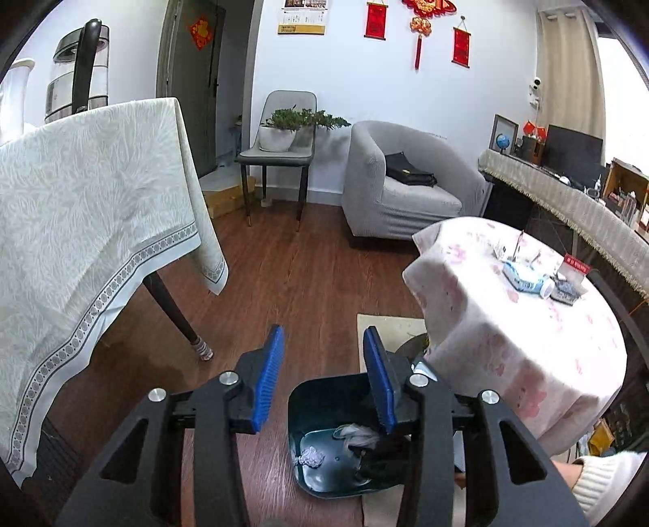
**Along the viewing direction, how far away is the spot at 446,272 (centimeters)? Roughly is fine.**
Maybe 31 centimeters.

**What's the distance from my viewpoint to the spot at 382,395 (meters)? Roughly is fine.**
0.08 meters, roughly.

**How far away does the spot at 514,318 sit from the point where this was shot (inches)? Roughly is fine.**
I'd estimate 9 inches.

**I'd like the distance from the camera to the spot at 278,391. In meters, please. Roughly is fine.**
Roughly 0.66 meters from the viewpoint.

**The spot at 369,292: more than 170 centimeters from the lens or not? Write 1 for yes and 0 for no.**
0

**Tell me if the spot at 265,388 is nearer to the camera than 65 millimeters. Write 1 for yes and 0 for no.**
0

